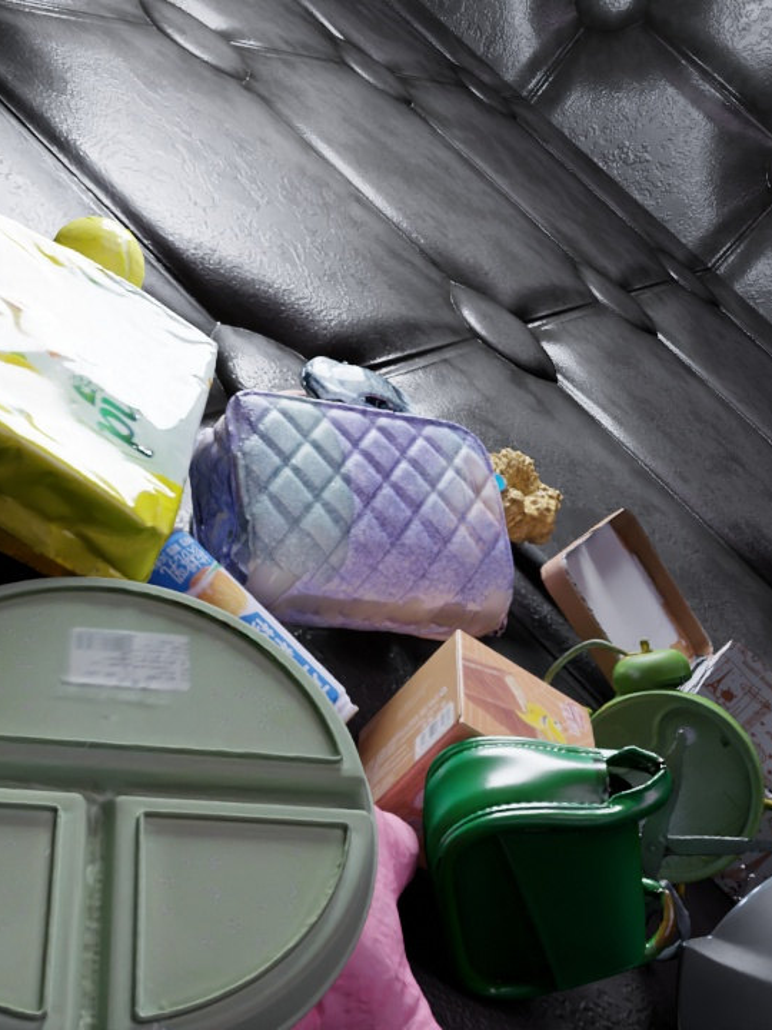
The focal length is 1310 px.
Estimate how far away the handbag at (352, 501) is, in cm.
78.4
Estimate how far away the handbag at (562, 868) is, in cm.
63.4
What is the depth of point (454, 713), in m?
0.660
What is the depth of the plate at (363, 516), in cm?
92.0
